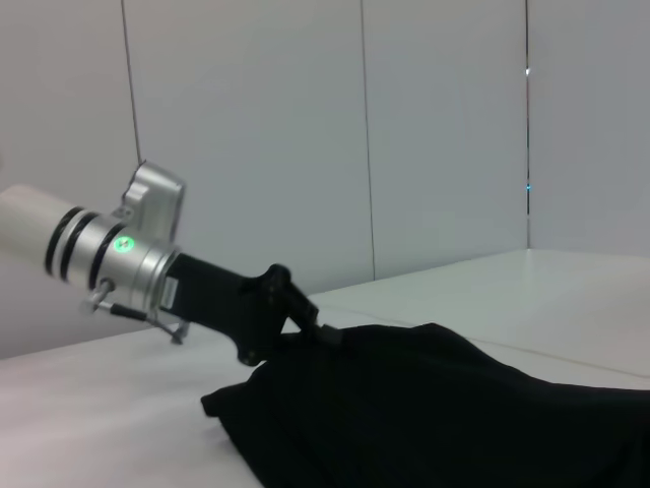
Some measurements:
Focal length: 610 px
how far is the spot at [338, 143] from the shirt near [457, 406] in real life
65.5 centimetres.
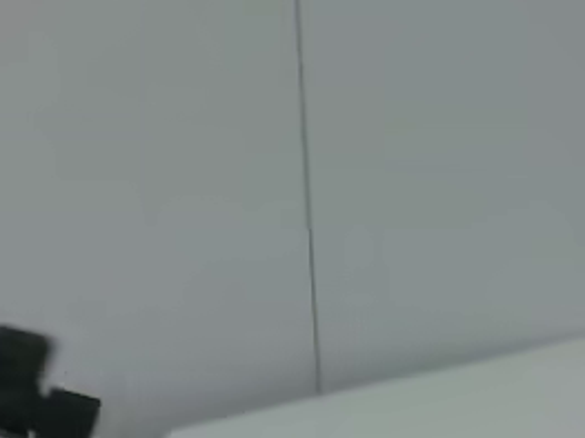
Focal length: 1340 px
how far is the spot at [92, 174] from the spot at [139, 185] in real life
4.0 centimetres.
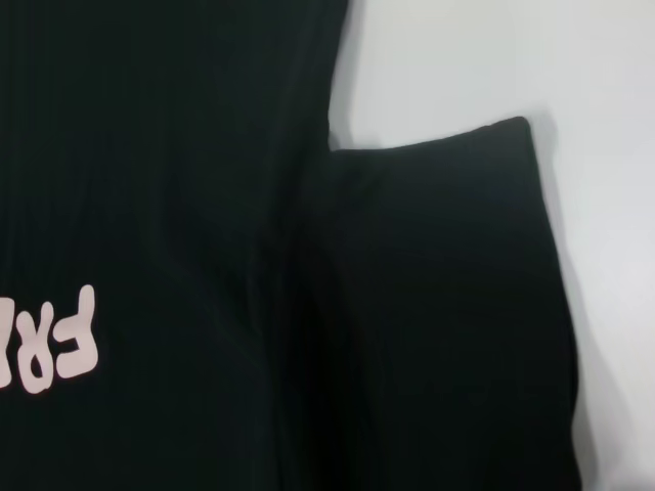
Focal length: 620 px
how far is the spread sleeve near [450, 308] from the spot at [380, 367] in real life
3.6 centimetres.
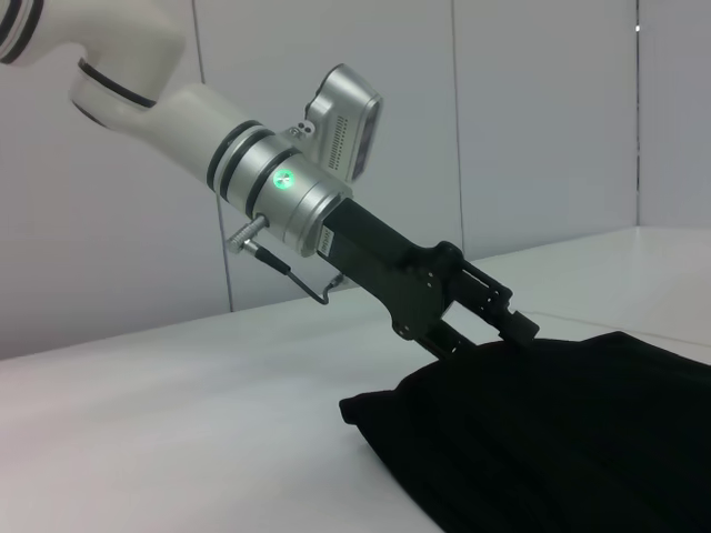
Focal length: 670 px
how far is the cloth near [556, 434] from the spot at [146, 442] in real life
27.6 centimetres.
